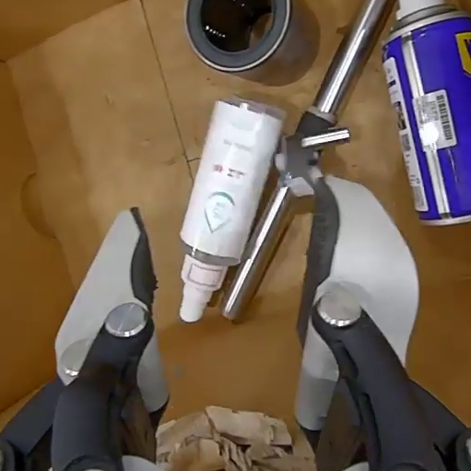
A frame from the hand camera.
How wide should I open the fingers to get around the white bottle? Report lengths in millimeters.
38

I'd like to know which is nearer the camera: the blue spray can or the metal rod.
blue spray can

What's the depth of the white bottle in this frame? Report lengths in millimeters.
236

